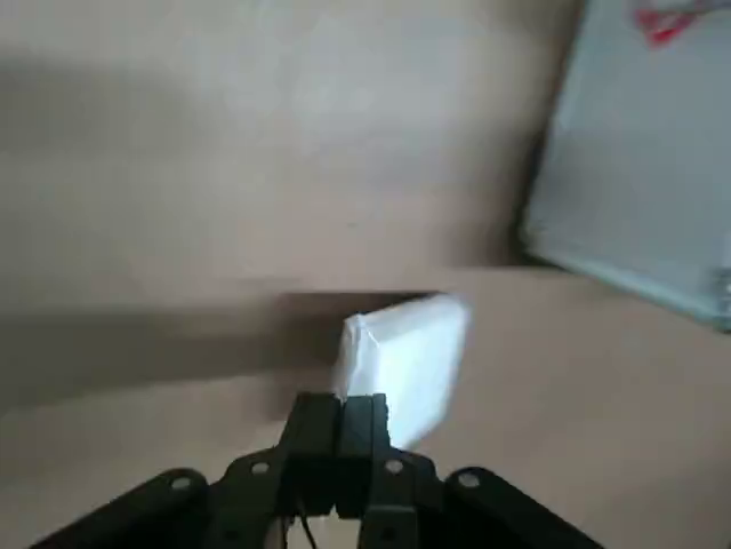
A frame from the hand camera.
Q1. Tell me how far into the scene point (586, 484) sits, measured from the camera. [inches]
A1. Around 16.7 inches.

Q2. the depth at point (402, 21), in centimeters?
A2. Estimated at 19.5 centimeters.

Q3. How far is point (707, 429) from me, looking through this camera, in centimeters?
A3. I'd estimate 50.5 centimeters.

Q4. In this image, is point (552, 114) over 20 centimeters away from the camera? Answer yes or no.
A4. Yes

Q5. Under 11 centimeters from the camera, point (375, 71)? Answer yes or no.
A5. No

